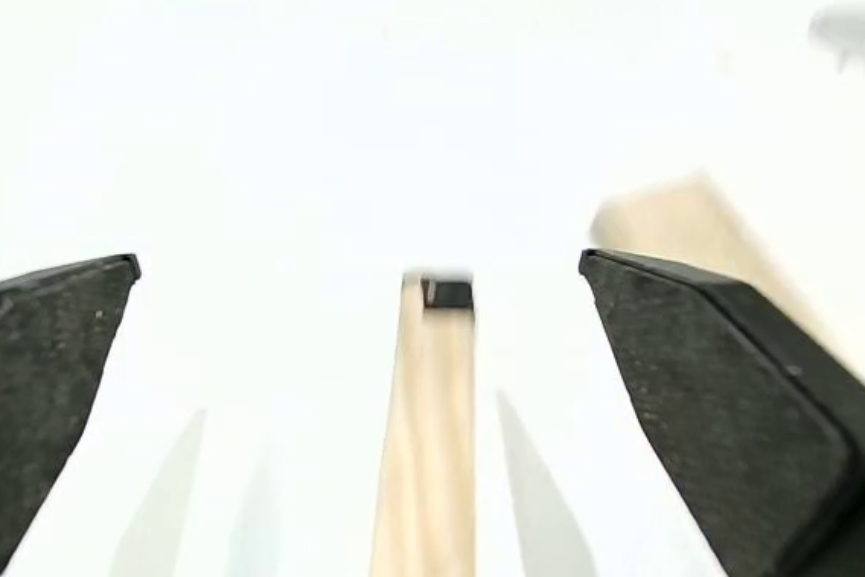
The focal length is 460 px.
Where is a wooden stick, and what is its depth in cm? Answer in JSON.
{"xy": [422, 559], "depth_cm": 13.2}
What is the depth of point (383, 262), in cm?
19.8
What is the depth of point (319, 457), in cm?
15.3
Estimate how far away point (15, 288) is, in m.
0.075
